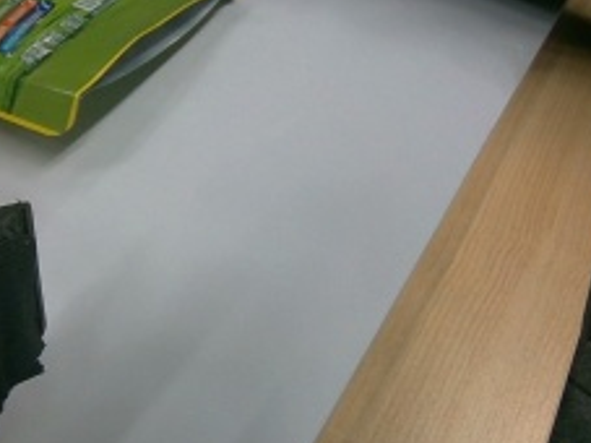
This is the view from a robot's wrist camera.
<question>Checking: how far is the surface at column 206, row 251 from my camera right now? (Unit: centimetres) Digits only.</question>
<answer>17.8</answer>
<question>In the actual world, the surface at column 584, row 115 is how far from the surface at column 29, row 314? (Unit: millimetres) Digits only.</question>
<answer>276</answer>
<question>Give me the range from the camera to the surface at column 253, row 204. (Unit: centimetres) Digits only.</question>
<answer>19.3</answer>
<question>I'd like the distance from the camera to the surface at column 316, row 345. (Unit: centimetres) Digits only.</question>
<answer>16.3</answer>
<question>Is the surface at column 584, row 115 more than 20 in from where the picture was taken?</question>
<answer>no</answer>
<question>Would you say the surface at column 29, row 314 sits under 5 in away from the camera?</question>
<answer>yes</answer>
